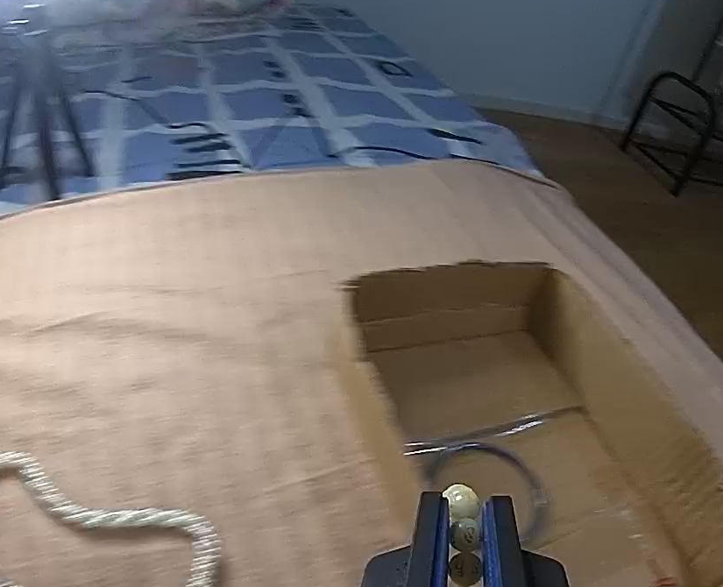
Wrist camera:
Range to the spot at pixel (x=103, y=127), in mm? Roughly is fine.

617

So how far away from us is the spot at pixel (x=161, y=307) in this picture, in mm? Roughly is fine.

374

Would the spot at pixel (x=535, y=98) be more than 3000 mm from the camera in this shot? True or false?

False.

Tell me if the spot at pixel (x=46, y=567) is beyond 530 mm from the camera. True or false?

False.

How much distance lies between the spot at pixel (x=392, y=377) and the spot at pixel (x=24, y=399), point to point, in mm? Roughly is fine.

246

How far is the spot at pixel (x=161, y=307) from the spot at pixel (x=418, y=38), in mm? Roughly is fine.

1536

How far away from the viewer does the spot at pixel (x=24, y=399) sit, in mm? Roughly is fine.

295

